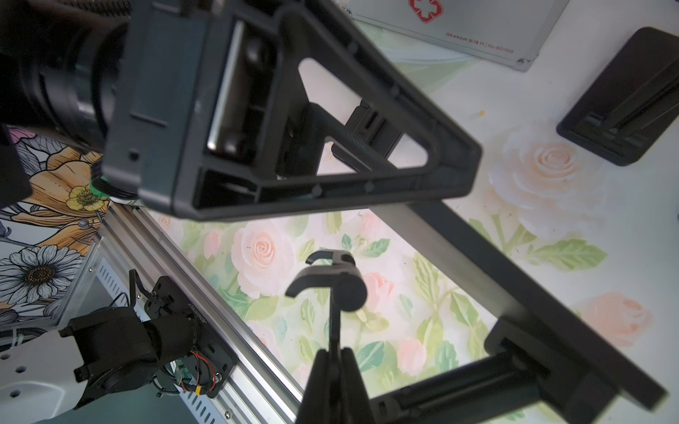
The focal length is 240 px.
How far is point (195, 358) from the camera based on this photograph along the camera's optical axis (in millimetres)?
356

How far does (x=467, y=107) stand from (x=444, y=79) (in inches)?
1.78

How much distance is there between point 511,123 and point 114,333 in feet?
1.656

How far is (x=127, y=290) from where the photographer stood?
0.439 meters

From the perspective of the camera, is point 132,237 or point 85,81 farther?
point 132,237

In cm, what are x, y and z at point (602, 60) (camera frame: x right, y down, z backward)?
(27.8, -15.5, -24.6)

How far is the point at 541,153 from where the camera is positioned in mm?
255

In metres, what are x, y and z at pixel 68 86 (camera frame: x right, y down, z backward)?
(-0.089, -0.042, -0.080)

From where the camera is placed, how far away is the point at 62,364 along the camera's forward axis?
0.228 m

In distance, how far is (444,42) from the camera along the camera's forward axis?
0.951 ft

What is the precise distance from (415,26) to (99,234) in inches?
25.71

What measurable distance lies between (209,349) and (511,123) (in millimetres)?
489

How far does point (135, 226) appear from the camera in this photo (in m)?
0.447

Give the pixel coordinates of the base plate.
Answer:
(532, 305)

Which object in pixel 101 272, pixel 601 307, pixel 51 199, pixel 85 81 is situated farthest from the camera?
pixel 101 272

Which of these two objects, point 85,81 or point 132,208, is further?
point 132,208

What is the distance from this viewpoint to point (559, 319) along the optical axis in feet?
0.271

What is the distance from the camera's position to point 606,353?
8.4 cm
